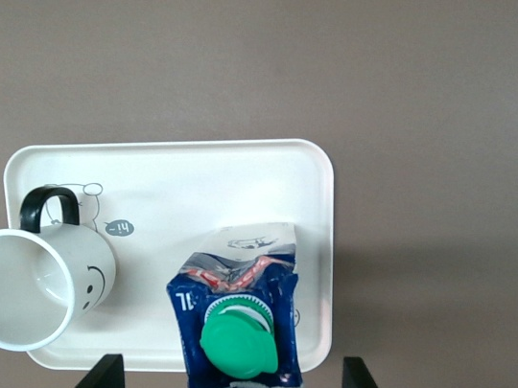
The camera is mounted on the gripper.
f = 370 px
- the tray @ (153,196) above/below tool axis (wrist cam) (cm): up: 7.0
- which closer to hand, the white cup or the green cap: green cap
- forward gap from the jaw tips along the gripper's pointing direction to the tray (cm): 19.8
